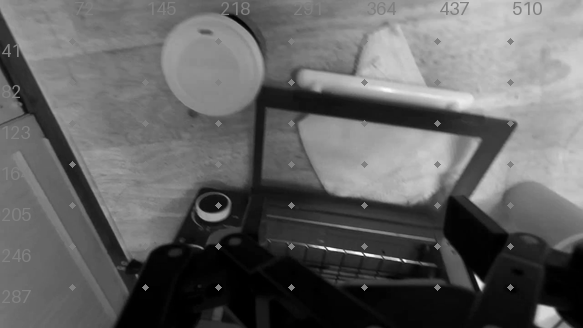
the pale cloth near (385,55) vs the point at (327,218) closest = The pale cloth near (385,55).
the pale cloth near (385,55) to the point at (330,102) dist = 9.0 centimetres.
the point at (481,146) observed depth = 37.0 centimetres.
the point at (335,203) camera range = 46.6 centimetres.
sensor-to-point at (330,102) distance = 35.9 centimetres.
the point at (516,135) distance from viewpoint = 41.7 centimetres.
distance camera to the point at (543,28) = 35.9 centimetres.
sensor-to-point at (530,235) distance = 11.8 centimetres.
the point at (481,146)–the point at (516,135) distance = 8.6 centimetres.
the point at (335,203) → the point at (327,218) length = 2.4 centimetres.
